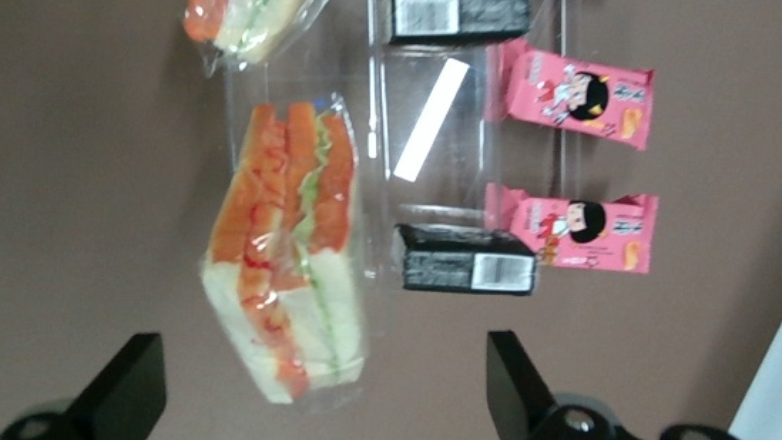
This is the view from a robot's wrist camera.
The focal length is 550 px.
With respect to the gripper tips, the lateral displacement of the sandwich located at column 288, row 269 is 0.6 inches left.
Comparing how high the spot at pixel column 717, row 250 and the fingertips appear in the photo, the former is higher.
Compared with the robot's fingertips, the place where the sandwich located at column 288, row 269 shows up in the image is higher.
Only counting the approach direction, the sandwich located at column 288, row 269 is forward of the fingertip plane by 0.9 inches.
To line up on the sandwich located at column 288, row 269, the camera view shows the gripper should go up.
